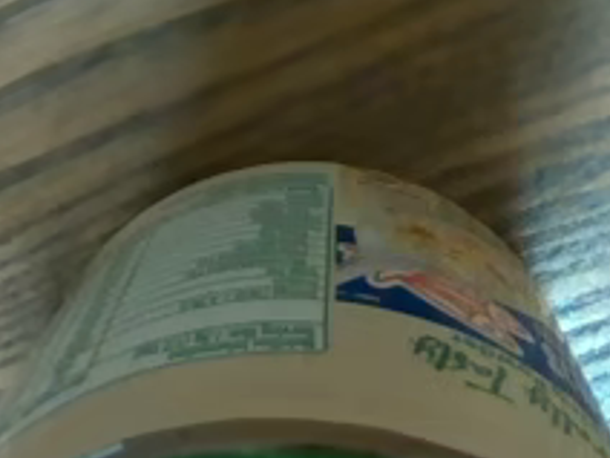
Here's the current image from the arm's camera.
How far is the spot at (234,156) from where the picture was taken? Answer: 11.7 centimetres.
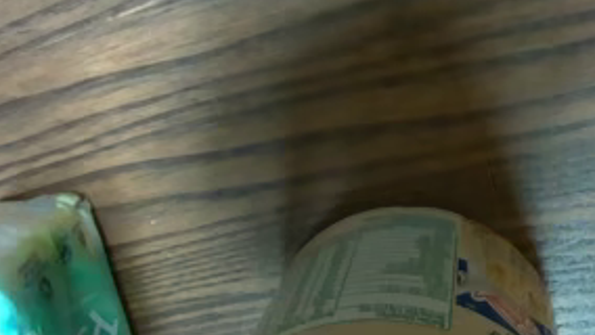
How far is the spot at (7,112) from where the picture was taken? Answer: 17.0 centimetres.
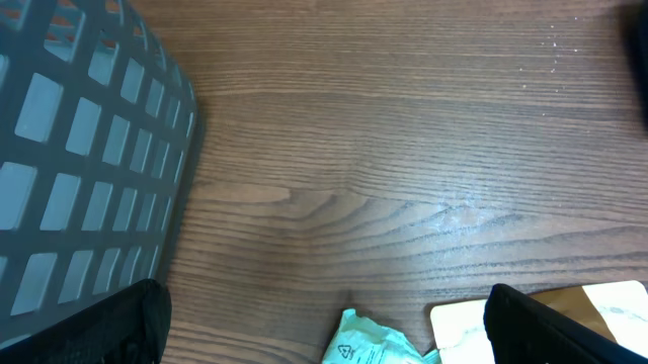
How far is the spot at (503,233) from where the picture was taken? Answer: 25.5 centimetres.
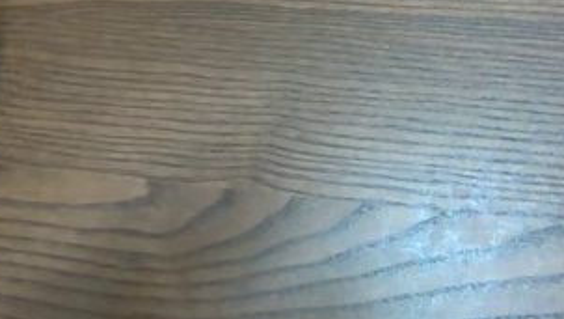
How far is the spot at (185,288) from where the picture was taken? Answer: 26.8 centimetres.
